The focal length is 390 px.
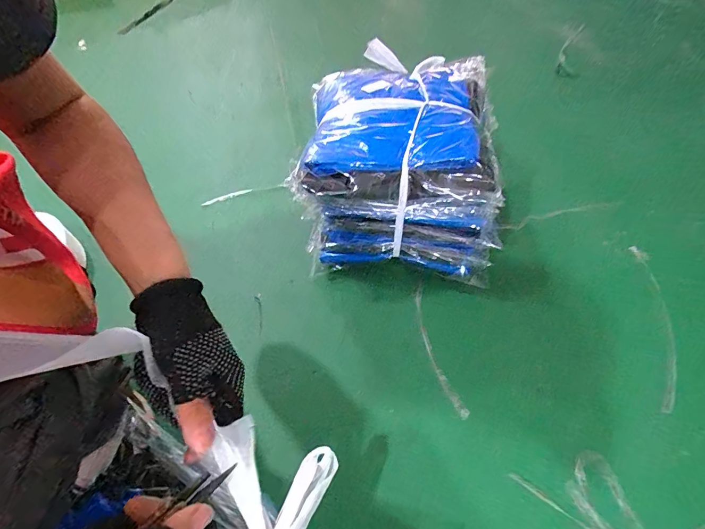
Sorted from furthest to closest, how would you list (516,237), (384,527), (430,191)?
(516,237) > (430,191) > (384,527)

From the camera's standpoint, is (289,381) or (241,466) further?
(289,381)

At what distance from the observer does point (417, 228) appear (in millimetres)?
550

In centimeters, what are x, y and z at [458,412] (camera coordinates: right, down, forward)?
(13.1, 18.4, 48.2)

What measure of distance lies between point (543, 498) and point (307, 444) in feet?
0.876

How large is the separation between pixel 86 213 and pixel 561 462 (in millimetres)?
542

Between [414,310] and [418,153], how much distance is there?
0.225m

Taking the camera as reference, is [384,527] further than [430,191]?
No

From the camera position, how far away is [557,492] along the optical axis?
0.417m

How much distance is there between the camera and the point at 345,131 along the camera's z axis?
1.767 ft

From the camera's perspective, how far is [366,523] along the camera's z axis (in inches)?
16.40

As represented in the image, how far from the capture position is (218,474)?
28.4 centimetres

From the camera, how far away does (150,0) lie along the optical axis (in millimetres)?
1549

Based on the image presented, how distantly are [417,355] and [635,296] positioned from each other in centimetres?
32.5

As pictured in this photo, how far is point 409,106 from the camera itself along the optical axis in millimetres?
550

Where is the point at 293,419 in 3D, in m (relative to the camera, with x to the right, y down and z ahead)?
(-0.075, 0.196, 0.493)

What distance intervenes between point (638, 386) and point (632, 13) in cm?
43.2

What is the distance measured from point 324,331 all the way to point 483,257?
9.99 inches

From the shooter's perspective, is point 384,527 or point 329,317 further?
point 329,317

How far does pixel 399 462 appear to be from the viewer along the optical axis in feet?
1.493

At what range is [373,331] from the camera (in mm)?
568

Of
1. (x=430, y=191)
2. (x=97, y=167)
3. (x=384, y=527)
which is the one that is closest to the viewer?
(x=97, y=167)

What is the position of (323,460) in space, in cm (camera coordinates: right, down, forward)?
(-2.5, 17.0, 33.7)
